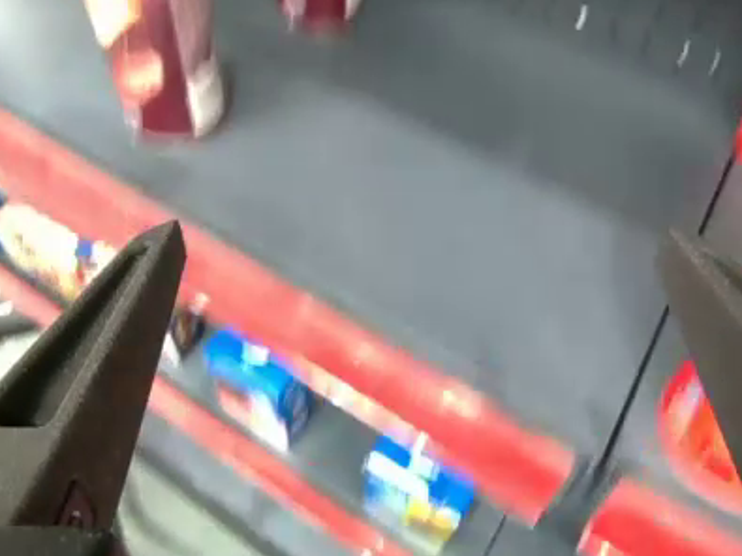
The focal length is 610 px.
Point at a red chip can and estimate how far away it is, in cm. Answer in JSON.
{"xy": [147, 0], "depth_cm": 31.1}
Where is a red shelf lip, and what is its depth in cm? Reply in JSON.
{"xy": [519, 463], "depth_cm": 28.6}
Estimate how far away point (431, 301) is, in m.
0.336
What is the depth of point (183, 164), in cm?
37.8
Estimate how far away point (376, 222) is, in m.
0.363
